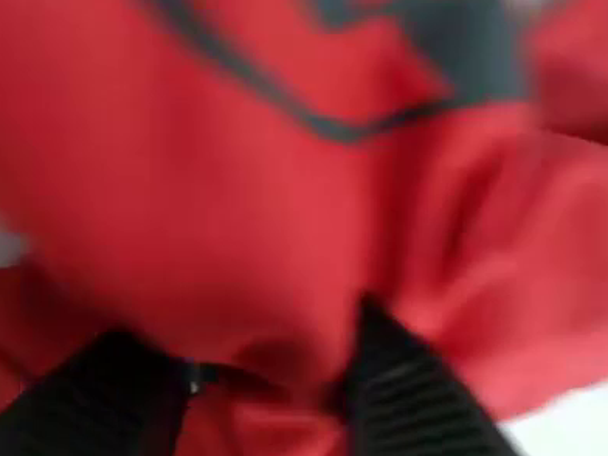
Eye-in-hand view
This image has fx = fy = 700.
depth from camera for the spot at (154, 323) I'd estimate 0.128m.
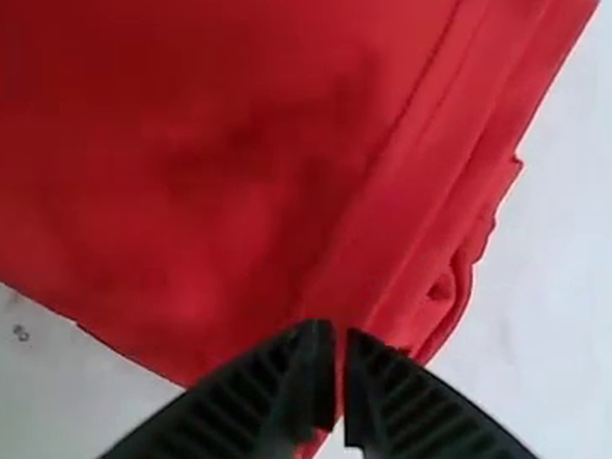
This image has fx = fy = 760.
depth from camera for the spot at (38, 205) I'd estimate 0.174m.
